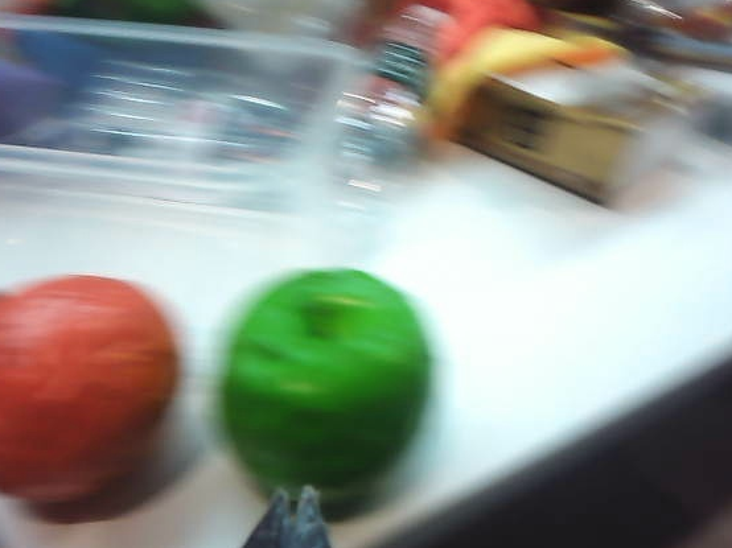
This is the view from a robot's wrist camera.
The left/right displacement of the red ball relative to the tool tip is 3.1in left.
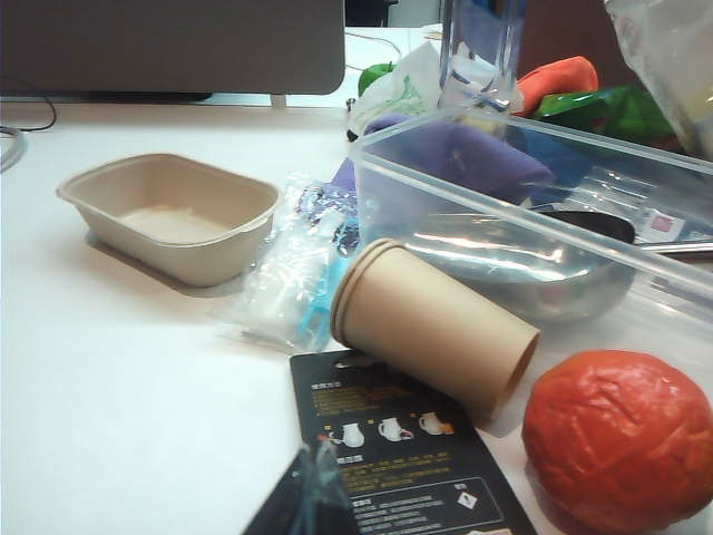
The left/right displacement of the red ball relative to the tool tip is 4.1in right.
